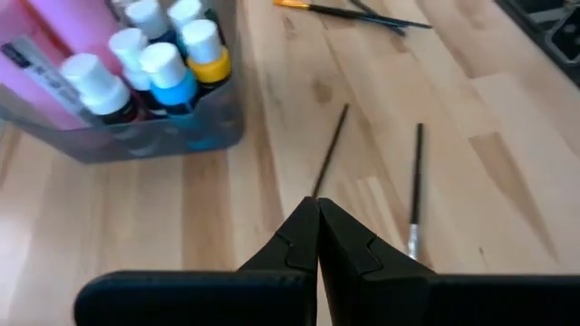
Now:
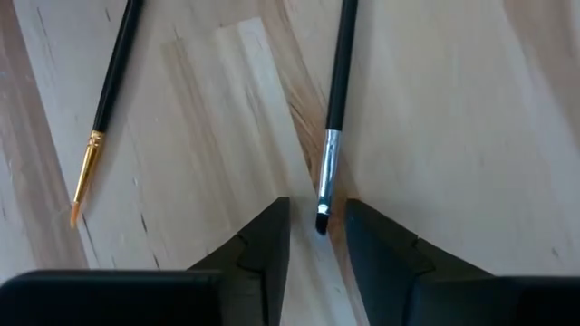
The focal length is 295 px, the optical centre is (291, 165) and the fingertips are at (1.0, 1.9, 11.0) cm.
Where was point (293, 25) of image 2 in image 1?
[393, 182]
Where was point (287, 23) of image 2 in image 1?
[390, 180]
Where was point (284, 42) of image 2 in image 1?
[388, 187]
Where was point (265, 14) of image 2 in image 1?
[379, 175]
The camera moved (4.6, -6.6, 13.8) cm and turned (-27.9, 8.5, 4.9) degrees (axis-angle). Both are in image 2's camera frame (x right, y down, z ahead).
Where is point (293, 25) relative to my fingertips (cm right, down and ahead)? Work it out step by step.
In image 1: (393, 182)
Lens distortion: small
Without the rotation = (393, 182) rotated by (27.9, -8.5, -4.9) degrees = (348, 24)
Disparity in x = 348 - 293 = 55 px
Pixels from centre = 348 - 291 = 57 px
Depth = (focal length × move right - pixels from centre × move ahead) / disparity = (295 × 4.6 - 57 × 13.8) / 55 = (1357 - 786.6) / 55 = 570.4 / 55 = 10.4 cm
Right of the camera = (x - centre x) × depth / focal length = (293 - 291) × 10.4 / 295 = 0.1 cm
Down from the camera = (y - centre y) × depth / focal length = (25 - 165) × 10.4 / 295 = -4.9 cm
Offset = (right, down, depth) - fingertips = (0.1, -4.9, 10.4) - (1.0, 1.9, 11.0) = (-0.9, -6.8, -0.6) cm
Would the fingertips close on that exact spot? no
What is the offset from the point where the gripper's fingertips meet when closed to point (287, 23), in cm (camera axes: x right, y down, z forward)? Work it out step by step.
In image 1: (390, 180)
Lens distortion: small
Without the rotation = (390, 180) rotated by (27.9, -8.5, -4.9) degrees = (345, 22)
Disparity in x = 345 - 287 = 58 px
Pixels from centre = 345 - 291 = 54 px
Depth = (focal length × move right - pixels from centre × move ahead) / disparity = (295 × 4.6 - 54 × 13.8) / 58 = (1357 - 745.2) / 58 = 611.8 / 58 = 10.5 cm
Right of the camera = (x - centre x) × depth / focal length = (287 - 291) × 10.5 / 295 = -0.1 cm
Down from the camera = (y - centre y) × depth / focal length = (23 - 165) × 10.5 / 295 = -5.1 cm
Offset = (right, down, depth) - fingertips = (-0.1, -5.1, 10.5) - (1.0, 1.9, 11.0) = (-1.1, -7.0, -0.5) cm
Would the fingertips close on that exact spot? no
